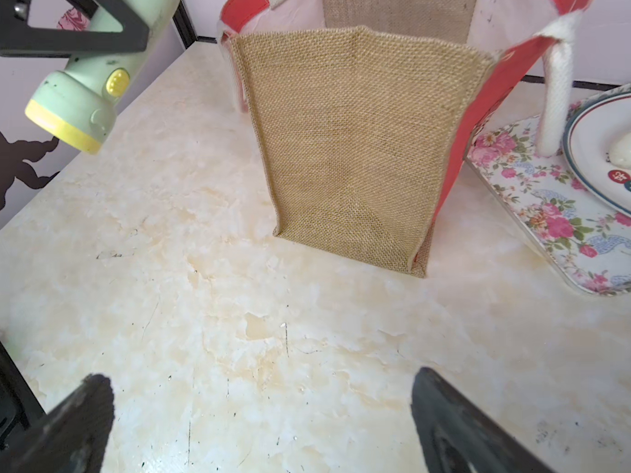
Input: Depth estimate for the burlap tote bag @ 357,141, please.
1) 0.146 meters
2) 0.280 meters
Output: 2)
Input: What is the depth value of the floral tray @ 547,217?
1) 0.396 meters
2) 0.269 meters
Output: 1)
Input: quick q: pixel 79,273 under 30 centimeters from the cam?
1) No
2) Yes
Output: 1)
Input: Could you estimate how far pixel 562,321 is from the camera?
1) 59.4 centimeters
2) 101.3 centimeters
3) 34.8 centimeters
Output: 3)
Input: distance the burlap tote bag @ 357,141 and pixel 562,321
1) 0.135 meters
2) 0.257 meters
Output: 2)
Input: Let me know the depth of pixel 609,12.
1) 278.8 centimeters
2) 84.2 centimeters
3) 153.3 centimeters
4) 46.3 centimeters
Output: 4)
